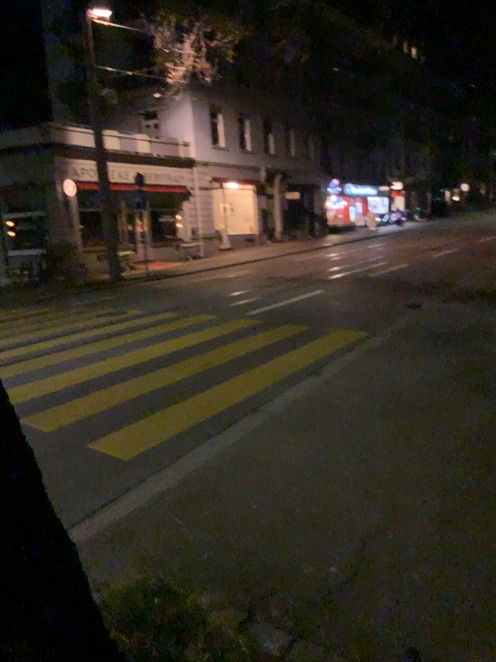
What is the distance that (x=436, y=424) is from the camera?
4.31 m

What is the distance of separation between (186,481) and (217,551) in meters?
1.09

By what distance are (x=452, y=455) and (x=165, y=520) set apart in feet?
6.38

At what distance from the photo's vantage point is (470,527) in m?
2.79

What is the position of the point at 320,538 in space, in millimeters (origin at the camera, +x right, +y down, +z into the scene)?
(375, 1092, 2820)

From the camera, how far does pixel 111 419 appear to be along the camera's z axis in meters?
4.98

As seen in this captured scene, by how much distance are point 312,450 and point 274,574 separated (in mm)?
1647

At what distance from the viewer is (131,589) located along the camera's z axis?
2.13 m

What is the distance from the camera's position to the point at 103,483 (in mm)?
3926

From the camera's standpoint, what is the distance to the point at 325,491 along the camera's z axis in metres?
3.38

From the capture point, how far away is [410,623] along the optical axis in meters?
2.11

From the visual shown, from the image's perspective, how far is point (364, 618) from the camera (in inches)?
84.6

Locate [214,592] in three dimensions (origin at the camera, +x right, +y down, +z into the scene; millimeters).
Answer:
(-137, 1131, 2330)

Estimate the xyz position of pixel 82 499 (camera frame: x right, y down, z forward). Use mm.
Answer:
(-1101, 1174, 3705)

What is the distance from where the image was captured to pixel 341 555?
8.54 ft
